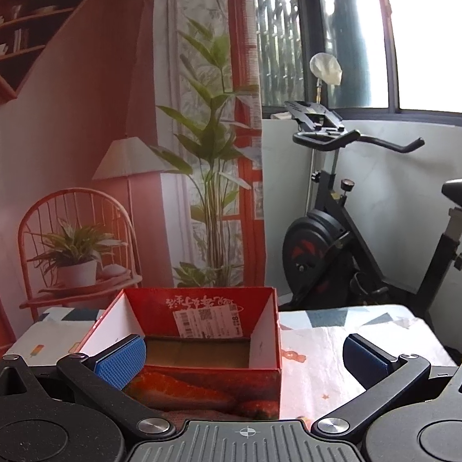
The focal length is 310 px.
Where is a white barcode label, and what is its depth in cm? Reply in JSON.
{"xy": [218, 321], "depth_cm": 60.1}
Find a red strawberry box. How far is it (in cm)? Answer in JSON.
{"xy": [212, 341], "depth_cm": 61.9}
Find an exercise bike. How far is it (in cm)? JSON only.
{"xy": [329, 264], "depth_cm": 125.0}
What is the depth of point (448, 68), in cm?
88.0
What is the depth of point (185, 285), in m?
1.136
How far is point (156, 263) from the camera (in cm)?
106.1
